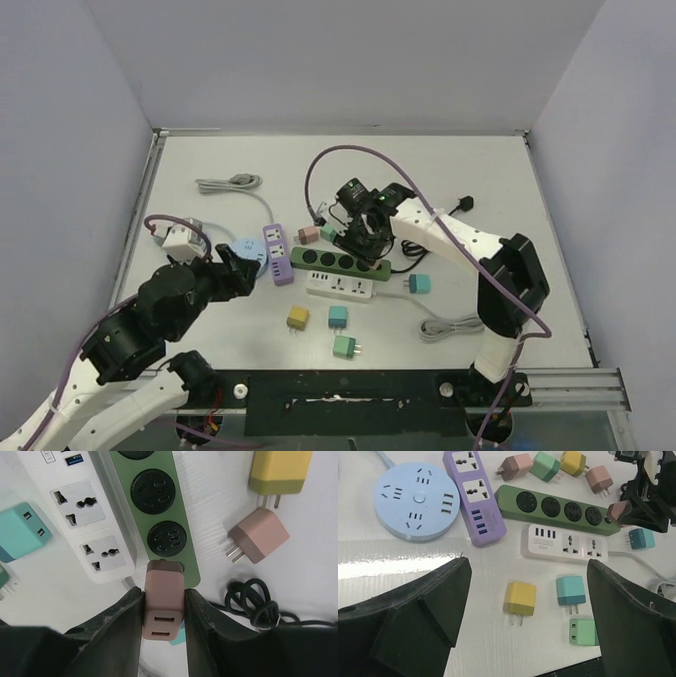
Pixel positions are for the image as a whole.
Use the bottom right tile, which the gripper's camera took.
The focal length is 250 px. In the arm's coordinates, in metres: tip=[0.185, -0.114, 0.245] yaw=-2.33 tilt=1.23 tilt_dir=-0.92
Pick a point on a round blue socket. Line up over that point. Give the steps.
Round blue socket: pixel (415, 500)
Going straight down, the gripper lands at: (462, 590)
Offset right in the image: about -0.077 m
Offset up in the image: about 0.113 m
Image right, in the arm's axes = (cos(yaw), sin(yaw)) = (cos(-2.33), sin(-2.33)) = (-0.688, -0.725)
Image up, in the arm's axes = (-sin(yaw), cos(yaw)) = (0.725, -0.688)
Move = offset right * image right + offset up * image up = -0.077 * (-0.688, -0.725) + 0.113 * (0.725, -0.688) = (0.135, -0.022) m
Target = tip + move = (0.185, -0.114) + (0.135, -0.022) = (0.320, -0.136) m
Length of the move = sqrt(0.135^2 + (-0.022)^2) = 0.137 m
Already lined up (within 0.02 m)? 0.137 >= 0.02, so no
